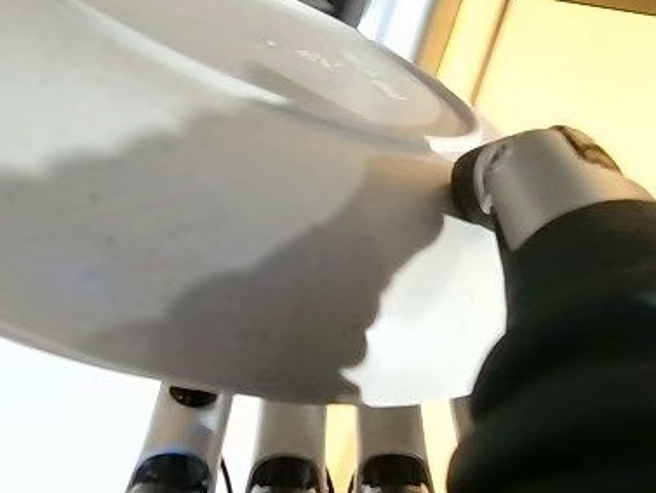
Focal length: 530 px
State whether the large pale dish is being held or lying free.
It is being held by the robotic fingers.
distance from camera to the point at <507, 112>?
21.0 inches
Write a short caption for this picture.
Robotic hand gripping a white dish
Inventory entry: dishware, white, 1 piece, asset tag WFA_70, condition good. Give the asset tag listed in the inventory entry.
WFA_70
What's the depth of the point at <169, 189> in this frame?
3.2 inches
What's the range from the camera to the plate at pixel <113, 176>?
3.2 inches
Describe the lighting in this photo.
The light is strong, with overexposed bright areas and a dark shadow cast across the dish.
